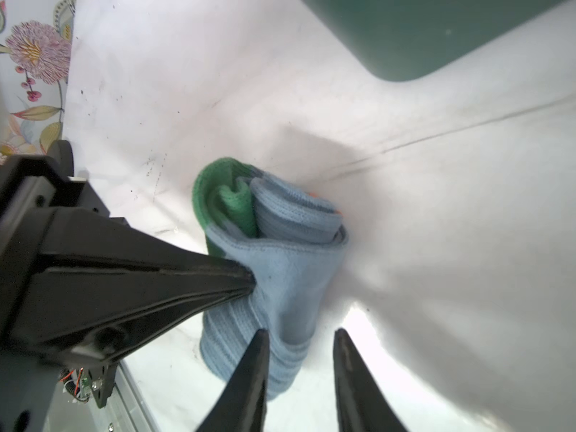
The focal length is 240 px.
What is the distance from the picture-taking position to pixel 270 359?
0.110 metres

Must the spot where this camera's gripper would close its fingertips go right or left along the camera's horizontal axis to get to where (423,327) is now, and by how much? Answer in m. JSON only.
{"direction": "right", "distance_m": 0.054}

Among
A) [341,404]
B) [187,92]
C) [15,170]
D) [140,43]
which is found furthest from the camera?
[140,43]

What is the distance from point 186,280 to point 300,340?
0.178ft

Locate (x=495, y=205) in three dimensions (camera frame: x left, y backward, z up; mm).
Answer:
(-75, -83, 4)

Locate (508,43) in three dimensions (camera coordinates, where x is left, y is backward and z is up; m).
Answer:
(-0.078, -0.079, 0.057)

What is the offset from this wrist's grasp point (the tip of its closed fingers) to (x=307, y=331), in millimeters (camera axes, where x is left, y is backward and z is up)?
(-6, -13, -2)

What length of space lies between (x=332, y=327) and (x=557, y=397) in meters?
0.083

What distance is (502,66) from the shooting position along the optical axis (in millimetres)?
80

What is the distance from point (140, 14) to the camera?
260 millimetres

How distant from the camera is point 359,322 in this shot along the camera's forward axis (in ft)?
0.393

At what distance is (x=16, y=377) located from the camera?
3.24 inches

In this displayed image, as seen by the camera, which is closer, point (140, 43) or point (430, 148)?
point (430, 148)

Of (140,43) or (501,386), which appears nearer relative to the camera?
(501,386)

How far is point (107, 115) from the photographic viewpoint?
0.320m

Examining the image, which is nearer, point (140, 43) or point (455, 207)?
point (455, 207)

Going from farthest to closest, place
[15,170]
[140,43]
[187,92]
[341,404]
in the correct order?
[140,43], [187,92], [15,170], [341,404]

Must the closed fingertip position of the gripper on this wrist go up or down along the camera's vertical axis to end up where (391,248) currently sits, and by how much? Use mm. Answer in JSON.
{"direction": "up", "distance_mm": 33}

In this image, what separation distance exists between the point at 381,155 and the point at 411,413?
0.107 m

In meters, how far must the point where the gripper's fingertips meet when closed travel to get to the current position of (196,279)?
0.049

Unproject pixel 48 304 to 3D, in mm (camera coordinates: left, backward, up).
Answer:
(77, -83, -26)

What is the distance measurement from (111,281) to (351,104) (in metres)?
0.122

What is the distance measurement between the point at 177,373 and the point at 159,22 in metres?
0.307

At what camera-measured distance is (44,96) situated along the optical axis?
18.51 inches

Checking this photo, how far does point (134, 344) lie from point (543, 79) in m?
0.193

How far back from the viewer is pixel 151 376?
252 millimetres

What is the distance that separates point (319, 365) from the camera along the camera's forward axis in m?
0.135
